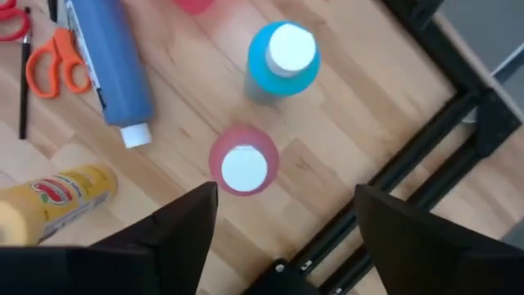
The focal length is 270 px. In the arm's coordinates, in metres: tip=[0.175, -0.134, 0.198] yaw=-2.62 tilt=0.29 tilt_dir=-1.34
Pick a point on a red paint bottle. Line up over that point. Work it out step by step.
Red paint bottle: at (243, 161)
Where the gripper would land: (257, 149)
Gap right in the image ≈ -0.018 m
Gap up in the image ≈ 0.008 m, after correcting for the viewing angle (in raw pixels, the point is below the landing spot)
Image right, in the arm's axes = (cos(yaw), sin(yaw)) = (cos(-2.62), sin(-2.62)) = (-0.867, -0.498)
Image up, in the arm's axes = (-sin(yaw), cos(yaw)) = (0.498, -0.867)
Move = gap right × image right + gap up × image up = -0.018 × (-0.867, -0.498) + 0.008 × (0.498, -0.867) = (0.020, 0.002) m
New position = tip + move = (0.175, -0.134) + (0.020, 0.002) = (0.195, -0.132) m
Distance to move = √(0.020² + 0.002²) = 0.02010 m
Lined up to begin with (within 0.02 m)? 0.02010 ≥ 0.02, so no
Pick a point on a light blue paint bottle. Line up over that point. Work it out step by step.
Light blue paint bottle: at (280, 57)
Where the gripper would land: (257, 149)
Gap right in the image ≈ 0.003 m
Gap up in the image ≈ 0.067 m
Image right, in the arm's axes = (cos(yaw), sin(yaw)) = (cos(-2.62), sin(-2.62)) = (-0.867, -0.498)
Image up, in the arm's axes = (-sin(yaw), cos(yaw)) = (0.498, -0.867)
Move = gap right × image right + gap up × image up = 0.003 × (-0.867, -0.498) + 0.067 × (0.498, -0.867) = (0.031, -0.060) m
New position = tip + move = (0.175, -0.134) + (0.031, -0.060) = (0.206, -0.194) m
Distance to move = √(0.031² + (-0.060)²) = 0.068 m
Lined up to begin with (within 0.02 m)? 0.068 ≥ 0.02, so no
